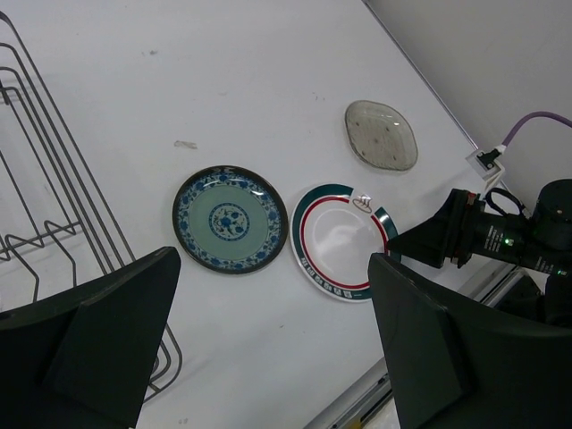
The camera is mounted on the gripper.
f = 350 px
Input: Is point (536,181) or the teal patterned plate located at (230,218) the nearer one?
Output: The teal patterned plate located at (230,218)
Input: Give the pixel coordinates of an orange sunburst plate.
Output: Orange sunburst plate not visible
